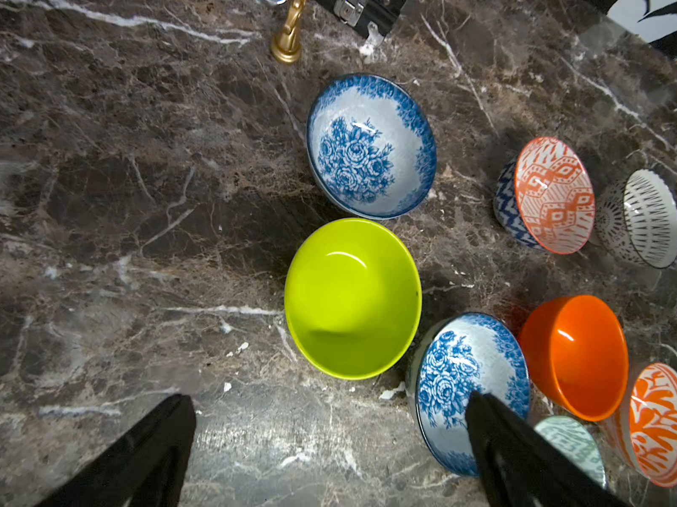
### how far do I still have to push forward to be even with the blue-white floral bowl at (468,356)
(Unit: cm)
The remaining forward travel before the fingers are even with the blue-white floral bowl at (468,356) is 14.4 centimetres.

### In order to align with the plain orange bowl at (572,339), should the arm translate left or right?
In this image, the plain orange bowl at (572,339) sits on the gripper's right.

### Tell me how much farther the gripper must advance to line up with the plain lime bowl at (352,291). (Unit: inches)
In the gripper's forward direction, the gap from the tips to the plain lime bowl at (352,291) measures 6.0 inches.

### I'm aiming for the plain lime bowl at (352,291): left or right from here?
Measured against the claw, the plain lime bowl at (352,291) lies right.

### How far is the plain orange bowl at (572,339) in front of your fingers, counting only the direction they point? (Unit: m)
Looking down the gripper's axis, the fingertips are behind the plain orange bowl at (572,339) by 0.179 metres.

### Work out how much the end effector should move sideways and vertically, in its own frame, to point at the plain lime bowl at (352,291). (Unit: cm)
The in-plane displacement from the gripper axis to the plain lime bowl at (352,291) amounts to 2.1 centimetres right and 6.3 centimetres down.

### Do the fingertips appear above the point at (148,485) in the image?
Yes.

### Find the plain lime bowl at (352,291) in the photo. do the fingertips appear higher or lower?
The fingertips are lower in the photo.

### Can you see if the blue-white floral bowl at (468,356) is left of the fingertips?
No

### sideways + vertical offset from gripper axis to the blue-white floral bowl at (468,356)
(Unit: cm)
To center the blue-white floral bowl at (468,356) on the tool axis, the gripper moves 13.8 centimetres right and 13.2 centimetres down.

